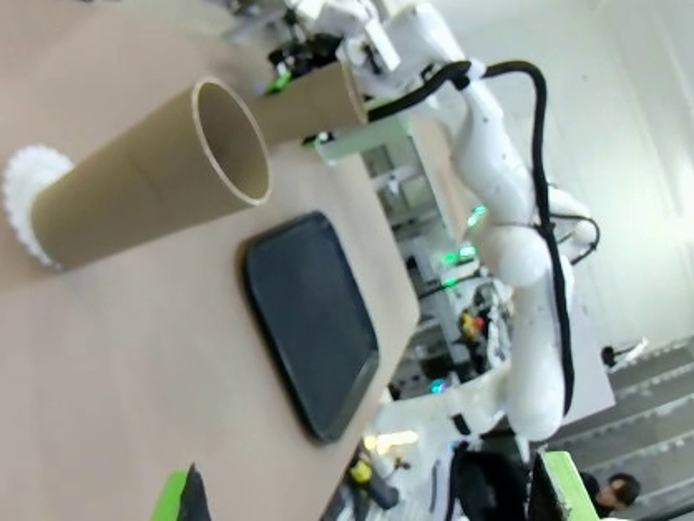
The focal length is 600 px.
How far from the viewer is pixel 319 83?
2.457 feet

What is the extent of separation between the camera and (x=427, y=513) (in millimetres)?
1391

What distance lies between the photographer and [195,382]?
515 mm

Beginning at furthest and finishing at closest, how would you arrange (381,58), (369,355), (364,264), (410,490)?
(410,490) > (364,264) > (369,355) > (381,58)

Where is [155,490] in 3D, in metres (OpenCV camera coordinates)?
(-0.142, 0.172, 0.416)

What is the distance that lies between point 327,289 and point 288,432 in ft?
0.922

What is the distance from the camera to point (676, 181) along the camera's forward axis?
473.2 cm

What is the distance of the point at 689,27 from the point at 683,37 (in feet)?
0.541

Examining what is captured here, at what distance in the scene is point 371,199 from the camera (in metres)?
1.286

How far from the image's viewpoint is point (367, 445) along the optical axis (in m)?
1.185

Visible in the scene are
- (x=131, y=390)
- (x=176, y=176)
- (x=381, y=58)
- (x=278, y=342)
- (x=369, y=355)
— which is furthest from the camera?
(x=369, y=355)

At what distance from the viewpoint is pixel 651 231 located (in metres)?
5.029

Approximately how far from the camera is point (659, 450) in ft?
13.599

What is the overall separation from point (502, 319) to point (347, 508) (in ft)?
7.218

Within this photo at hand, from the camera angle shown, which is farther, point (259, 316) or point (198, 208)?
point (259, 316)

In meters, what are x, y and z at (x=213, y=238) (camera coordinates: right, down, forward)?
(-0.141, -0.024, 0.629)

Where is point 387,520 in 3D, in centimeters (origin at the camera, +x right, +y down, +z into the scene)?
(8.5, 52.7, 115.6)

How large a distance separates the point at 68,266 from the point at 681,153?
5.044m

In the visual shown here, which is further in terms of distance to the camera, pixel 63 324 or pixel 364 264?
pixel 364 264

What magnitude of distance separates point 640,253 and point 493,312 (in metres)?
2.822

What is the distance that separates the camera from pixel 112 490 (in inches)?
14.87

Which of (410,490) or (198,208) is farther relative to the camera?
(410,490)

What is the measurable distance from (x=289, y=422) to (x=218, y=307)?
6.14 inches
